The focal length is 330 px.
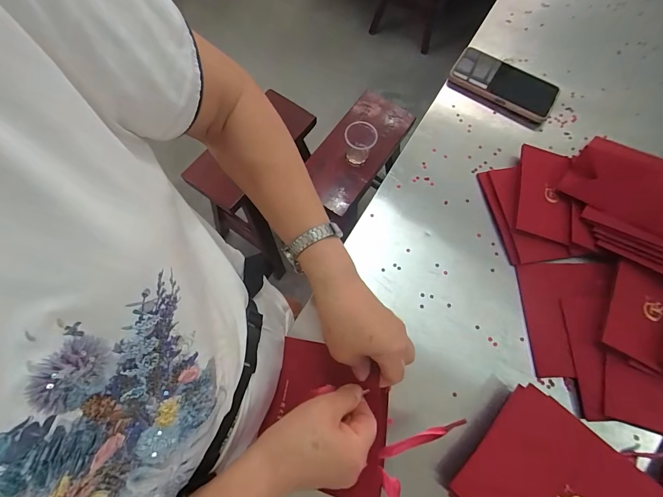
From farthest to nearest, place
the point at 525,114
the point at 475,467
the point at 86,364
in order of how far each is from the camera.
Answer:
the point at 525,114, the point at 475,467, the point at 86,364

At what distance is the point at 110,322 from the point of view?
163 millimetres

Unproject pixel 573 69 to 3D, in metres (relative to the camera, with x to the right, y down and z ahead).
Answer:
(0.412, -0.305, 0.557)

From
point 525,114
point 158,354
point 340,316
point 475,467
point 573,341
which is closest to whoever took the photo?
point 158,354

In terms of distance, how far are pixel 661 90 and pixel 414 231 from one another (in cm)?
49.3

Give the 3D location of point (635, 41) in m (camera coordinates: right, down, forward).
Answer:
(0.539, -0.367, 0.582)

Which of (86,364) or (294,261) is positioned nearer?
(86,364)

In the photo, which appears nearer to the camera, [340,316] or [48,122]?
[48,122]

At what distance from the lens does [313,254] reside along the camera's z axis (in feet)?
0.933

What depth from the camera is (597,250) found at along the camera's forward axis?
0.435 metres

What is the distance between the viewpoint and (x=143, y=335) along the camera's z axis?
0.179m

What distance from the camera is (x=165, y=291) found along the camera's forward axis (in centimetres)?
18.1

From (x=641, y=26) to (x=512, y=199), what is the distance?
46.7cm

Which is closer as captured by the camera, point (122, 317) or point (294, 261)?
point (122, 317)

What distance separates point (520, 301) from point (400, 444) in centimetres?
23.8

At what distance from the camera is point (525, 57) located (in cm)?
54.6

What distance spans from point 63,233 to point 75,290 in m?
0.026

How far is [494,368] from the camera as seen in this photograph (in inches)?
15.52

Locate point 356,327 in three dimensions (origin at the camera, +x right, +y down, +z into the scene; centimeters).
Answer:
(2.1, 6.9, 28.6)

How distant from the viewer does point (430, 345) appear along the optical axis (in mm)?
402

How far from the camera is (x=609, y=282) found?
1.369 ft

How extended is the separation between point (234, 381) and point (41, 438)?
135 mm

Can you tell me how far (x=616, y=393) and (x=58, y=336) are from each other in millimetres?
516
